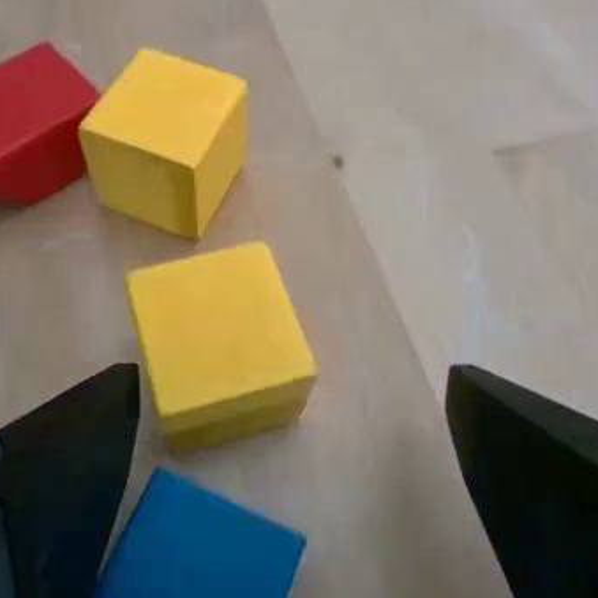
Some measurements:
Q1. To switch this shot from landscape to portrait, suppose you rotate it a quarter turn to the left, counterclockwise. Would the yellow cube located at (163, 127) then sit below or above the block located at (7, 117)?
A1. above

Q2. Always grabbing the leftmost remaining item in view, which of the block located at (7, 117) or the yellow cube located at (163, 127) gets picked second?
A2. the yellow cube

